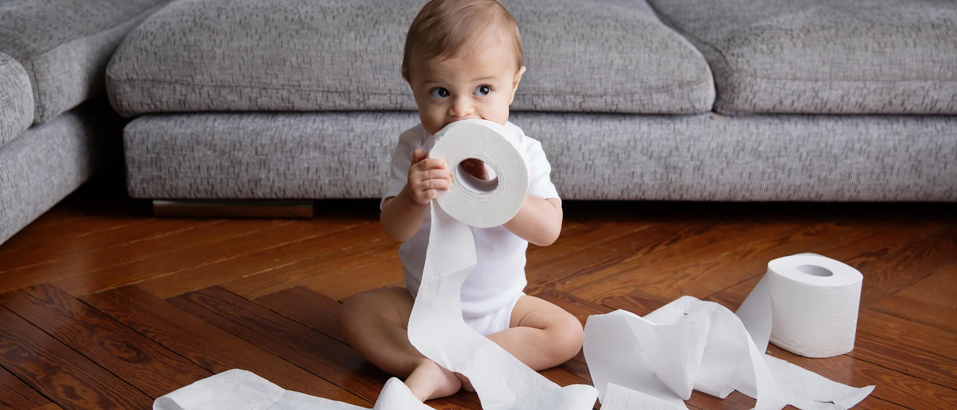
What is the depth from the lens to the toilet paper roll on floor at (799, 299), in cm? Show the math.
Edge pixels: (737, 309), (859, 309)
True size parallel to the image plane ≈ 17.6 cm
Size in the image = 859 − 737 = 122 px
Focal length ≈ 800 px
Depth = focal length × true size / size in the image = 800 × 17.6 / 122 = 115.4 cm
